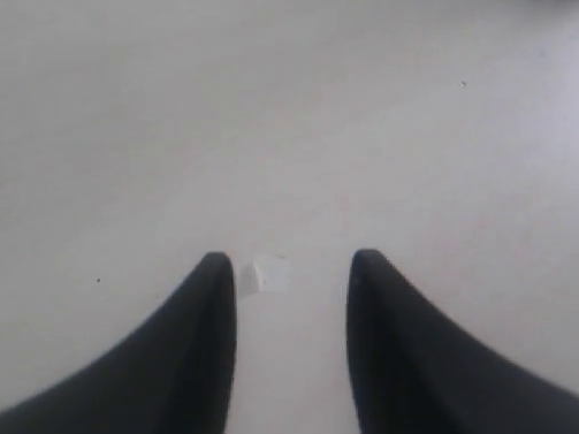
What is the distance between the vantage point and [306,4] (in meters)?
0.34

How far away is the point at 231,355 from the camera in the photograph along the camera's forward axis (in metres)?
0.11

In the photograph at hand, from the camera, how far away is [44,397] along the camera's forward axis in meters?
0.07

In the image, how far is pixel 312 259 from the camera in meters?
0.30

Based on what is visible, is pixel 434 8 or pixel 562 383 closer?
pixel 562 383

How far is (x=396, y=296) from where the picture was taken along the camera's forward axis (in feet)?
0.31

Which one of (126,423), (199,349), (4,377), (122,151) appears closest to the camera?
(126,423)

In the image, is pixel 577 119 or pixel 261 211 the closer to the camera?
pixel 261 211

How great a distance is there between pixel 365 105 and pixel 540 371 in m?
0.18

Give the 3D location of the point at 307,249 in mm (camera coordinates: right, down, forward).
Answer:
(10, 17, 299)

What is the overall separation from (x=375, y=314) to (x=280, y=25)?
0.28 metres

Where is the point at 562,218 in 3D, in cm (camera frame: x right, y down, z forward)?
(16.7, 0.0, 35.1)

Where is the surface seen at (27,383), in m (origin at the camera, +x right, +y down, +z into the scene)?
(-0.110, 0.070, 0.248)

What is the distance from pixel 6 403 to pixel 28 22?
0.611ft

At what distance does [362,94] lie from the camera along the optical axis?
0.34 meters

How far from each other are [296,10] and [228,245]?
0.15 m

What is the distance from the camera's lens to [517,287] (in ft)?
1.08

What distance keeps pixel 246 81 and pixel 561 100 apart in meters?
0.22

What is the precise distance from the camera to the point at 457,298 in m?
0.32

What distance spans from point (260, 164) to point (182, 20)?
0.10m

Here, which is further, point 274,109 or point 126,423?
point 274,109

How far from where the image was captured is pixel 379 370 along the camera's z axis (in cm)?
9.3

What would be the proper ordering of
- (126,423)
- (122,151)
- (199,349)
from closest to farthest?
(126,423)
(199,349)
(122,151)
